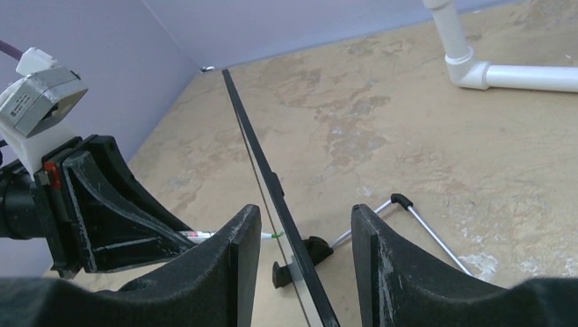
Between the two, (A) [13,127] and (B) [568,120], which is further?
(B) [568,120]

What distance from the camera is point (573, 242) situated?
301 millimetres

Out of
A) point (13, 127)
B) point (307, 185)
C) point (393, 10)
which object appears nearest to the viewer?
point (13, 127)

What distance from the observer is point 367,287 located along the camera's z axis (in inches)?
4.25

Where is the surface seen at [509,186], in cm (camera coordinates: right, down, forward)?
(21.8, 2.3, 36.2)

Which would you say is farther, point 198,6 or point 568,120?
point 198,6

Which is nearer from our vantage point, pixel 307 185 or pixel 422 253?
pixel 422 253

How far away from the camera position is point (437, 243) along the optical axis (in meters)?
0.36

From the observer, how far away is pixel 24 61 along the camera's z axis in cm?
28.4

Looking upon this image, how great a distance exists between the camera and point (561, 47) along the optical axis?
441 millimetres

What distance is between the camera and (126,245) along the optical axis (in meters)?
0.31

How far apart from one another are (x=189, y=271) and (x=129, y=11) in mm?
977

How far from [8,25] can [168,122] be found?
335 mm

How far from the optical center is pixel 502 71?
1.413 feet

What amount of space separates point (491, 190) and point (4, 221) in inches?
16.76

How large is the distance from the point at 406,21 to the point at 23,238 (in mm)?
650

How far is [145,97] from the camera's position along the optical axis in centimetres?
94.0

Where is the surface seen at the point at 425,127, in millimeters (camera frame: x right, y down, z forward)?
(172, -46, 472)

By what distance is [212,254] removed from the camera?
0.09 metres

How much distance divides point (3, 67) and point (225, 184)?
1.594 ft

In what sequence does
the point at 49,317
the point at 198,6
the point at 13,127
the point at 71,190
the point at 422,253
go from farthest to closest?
the point at 198,6, the point at 71,190, the point at 13,127, the point at 422,253, the point at 49,317

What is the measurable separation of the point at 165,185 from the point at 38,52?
449mm

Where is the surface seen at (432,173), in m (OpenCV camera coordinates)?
(0.162, 0.011, 0.421)
